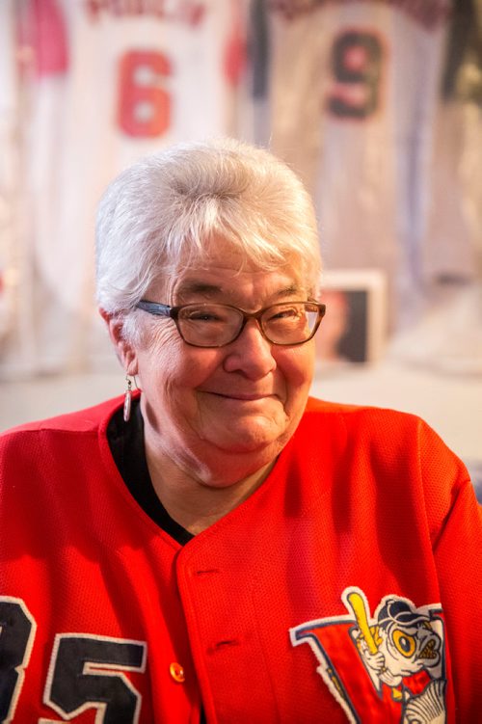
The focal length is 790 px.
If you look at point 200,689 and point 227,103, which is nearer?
point 200,689

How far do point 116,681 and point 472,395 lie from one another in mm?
1534

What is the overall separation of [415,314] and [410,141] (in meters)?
0.52

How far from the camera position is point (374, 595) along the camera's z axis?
4.43 ft

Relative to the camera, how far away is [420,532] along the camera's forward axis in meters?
1.38

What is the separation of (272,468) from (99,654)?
449 mm

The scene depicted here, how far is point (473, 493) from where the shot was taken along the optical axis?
1451 millimetres

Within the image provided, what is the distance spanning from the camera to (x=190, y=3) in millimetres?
2314

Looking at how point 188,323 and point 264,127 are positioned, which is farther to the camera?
point 264,127

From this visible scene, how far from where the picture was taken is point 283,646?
1.31 m

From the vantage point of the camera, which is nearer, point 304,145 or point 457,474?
point 457,474

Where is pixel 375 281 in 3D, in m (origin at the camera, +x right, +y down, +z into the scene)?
(0.41, -0.25, 2.41)

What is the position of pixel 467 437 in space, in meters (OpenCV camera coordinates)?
(0.70, 0.23, 2.44)

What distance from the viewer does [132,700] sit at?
1288 mm

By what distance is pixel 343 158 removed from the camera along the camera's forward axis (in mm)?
2373

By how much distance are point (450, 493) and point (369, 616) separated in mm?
272

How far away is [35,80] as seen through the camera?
228 cm

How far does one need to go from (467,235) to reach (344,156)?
0.45 metres

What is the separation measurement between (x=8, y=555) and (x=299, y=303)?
2.20ft

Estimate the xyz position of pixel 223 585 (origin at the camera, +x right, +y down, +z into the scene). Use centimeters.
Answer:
(-3, 38, 135)

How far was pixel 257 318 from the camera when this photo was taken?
4.27 ft
